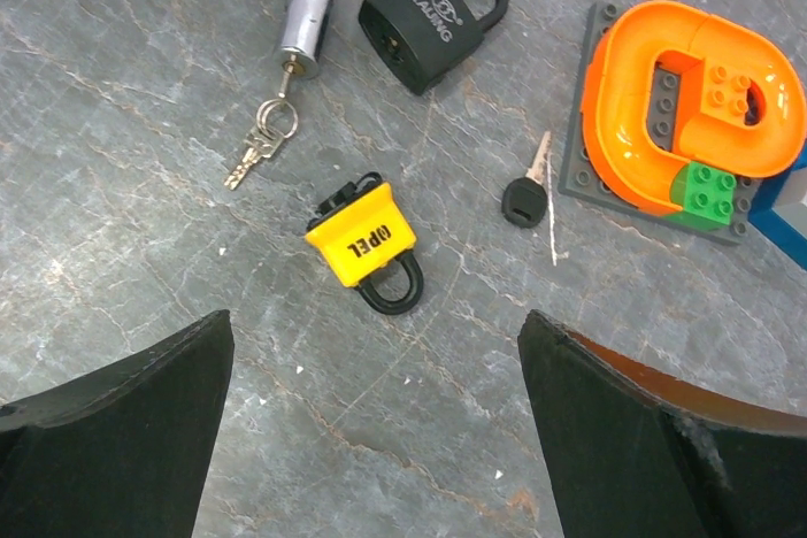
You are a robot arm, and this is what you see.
What is the separation between the fingertips and the yellow OPEL padlock @ (358, 230) in m? Answer: Roughly 0.098 m
What's the sideways correction so the jaws line up with the thin silver key @ (263, 140) in m? Answer: Left by 0.060 m
How far sideways must you move the gripper to be aligned with the black padlock @ (422, 29) in m? Answer: Right by 0.023 m
Is the black padlock @ (422, 29) still farther away than 0.4 m along the line the tool tip is pointing? Return a boolean. Answer: False
